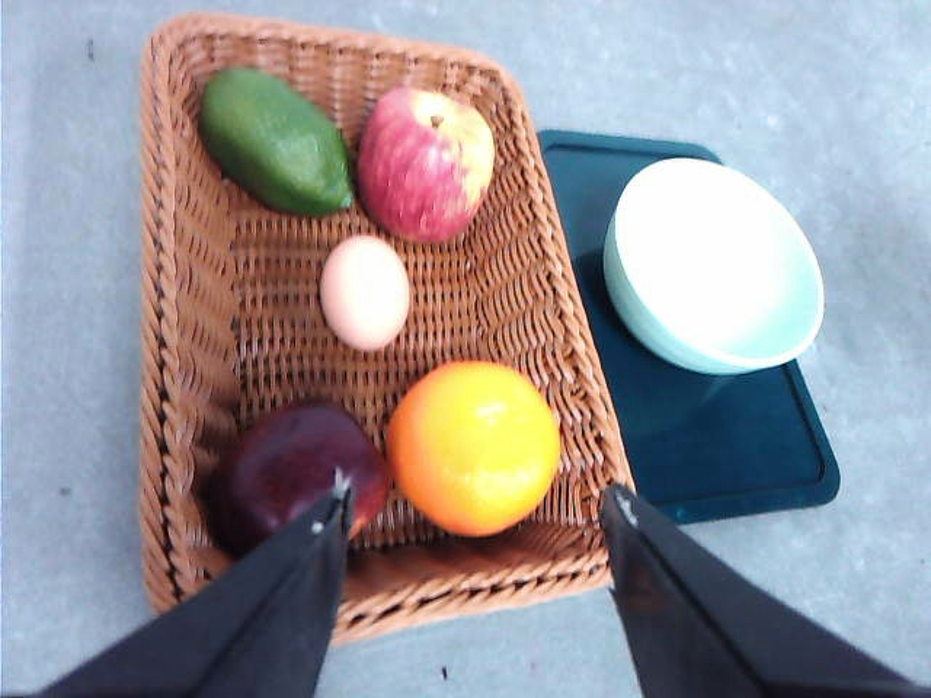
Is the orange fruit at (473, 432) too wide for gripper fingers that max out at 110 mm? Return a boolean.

False

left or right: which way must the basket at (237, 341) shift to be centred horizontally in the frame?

right

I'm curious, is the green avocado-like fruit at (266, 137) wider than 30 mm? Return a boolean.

True

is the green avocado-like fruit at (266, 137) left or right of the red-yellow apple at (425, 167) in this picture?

left

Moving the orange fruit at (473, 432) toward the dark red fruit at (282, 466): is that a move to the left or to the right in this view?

left

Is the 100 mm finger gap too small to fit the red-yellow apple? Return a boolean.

False

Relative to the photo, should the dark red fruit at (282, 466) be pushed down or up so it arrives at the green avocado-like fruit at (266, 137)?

up

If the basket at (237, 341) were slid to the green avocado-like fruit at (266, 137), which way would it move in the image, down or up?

up

